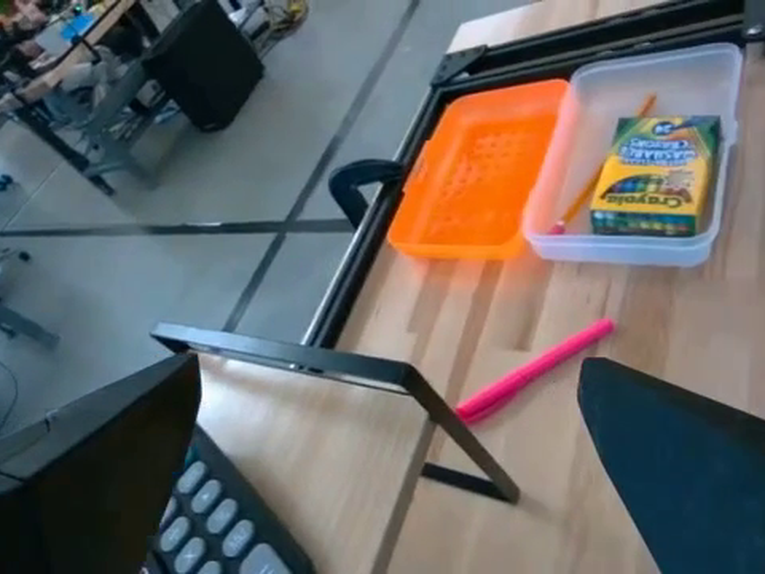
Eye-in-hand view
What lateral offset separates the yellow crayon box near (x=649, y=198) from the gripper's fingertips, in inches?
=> 8.3 in right
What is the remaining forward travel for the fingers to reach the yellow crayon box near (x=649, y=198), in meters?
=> Approx. 0.292 m
